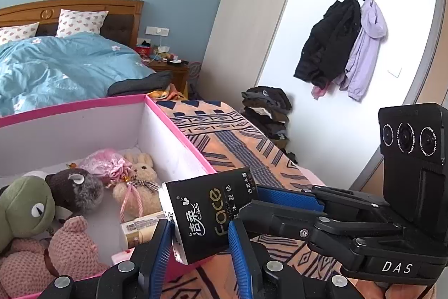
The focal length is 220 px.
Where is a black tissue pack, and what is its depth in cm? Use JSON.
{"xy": [208, 217], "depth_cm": 11.7}
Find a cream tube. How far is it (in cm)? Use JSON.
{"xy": [140, 229], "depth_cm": 20.8}
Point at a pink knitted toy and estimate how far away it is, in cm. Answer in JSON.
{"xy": [65, 253], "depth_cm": 15.6}
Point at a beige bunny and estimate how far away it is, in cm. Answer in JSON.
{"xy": [136, 183], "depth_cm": 27.6}
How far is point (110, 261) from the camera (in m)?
0.220
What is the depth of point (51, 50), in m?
1.006
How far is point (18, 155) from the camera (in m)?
0.239
